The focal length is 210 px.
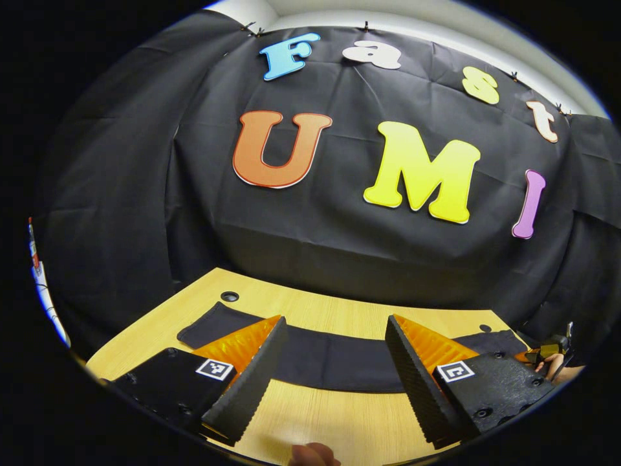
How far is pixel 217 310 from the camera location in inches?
17.53

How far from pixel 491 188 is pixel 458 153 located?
0.549 feet

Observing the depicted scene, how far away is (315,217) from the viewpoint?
1.904 feet

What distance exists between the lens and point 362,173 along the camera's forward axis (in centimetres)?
53.6

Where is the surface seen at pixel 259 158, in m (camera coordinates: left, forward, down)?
(0.160, 0.579, -0.255)

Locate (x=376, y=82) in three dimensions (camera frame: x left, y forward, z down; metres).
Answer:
(-0.183, 0.465, -0.548)

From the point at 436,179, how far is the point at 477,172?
0.149m

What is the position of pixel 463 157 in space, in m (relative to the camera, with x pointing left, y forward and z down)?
(-0.439, 0.448, -0.262)

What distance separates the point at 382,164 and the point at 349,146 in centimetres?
10.9

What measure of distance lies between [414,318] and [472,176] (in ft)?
1.745

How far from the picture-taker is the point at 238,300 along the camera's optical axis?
1.693 ft

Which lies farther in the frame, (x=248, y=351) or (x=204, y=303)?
(x=204, y=303)

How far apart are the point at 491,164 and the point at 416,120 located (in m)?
0.285

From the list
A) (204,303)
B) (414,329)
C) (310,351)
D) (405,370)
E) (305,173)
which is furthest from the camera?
(305,173)

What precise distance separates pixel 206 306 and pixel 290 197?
16.11 inches

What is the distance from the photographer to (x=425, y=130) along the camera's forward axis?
1.544 ft

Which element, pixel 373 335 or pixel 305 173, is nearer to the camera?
pixel 373 335

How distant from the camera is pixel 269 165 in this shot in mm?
581

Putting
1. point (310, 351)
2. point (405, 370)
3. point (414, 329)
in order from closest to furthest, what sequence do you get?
point (405, 370), point (414, 329), point (310, 351)

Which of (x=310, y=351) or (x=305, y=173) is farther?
(x=305, y=173)

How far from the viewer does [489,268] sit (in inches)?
19.95

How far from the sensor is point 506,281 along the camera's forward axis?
1.655 ft

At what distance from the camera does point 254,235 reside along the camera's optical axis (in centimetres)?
62.5
